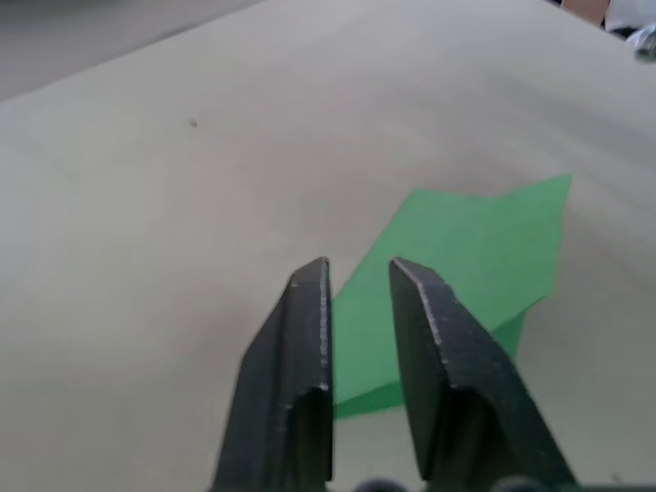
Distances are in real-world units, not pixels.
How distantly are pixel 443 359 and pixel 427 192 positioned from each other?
0.537 feet

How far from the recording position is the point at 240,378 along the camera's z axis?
6.5 cm

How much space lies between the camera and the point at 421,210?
0.202 metres

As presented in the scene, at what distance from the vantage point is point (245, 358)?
69 millimetres

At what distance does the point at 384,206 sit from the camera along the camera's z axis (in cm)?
20.2

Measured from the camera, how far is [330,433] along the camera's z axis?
2.54 inches

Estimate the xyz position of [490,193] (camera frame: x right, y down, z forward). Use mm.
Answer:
(90, -29, 221)

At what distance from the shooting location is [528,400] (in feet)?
0.200

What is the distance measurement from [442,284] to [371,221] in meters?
0.117

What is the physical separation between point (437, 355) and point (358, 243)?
12.1 cm

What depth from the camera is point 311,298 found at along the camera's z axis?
0.240 ft

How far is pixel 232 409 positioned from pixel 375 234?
135 millimetres

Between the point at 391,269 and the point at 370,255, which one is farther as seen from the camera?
the point at 370,255

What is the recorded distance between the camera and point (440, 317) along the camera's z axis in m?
0.069

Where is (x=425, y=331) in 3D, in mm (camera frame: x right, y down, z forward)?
(16, 15, 68)

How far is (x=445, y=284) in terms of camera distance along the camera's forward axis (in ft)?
0.257

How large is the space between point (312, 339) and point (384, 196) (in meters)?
0.153

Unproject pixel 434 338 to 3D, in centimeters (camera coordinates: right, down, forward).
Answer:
(1.7, 1.5, 6.4)

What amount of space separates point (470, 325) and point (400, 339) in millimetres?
15
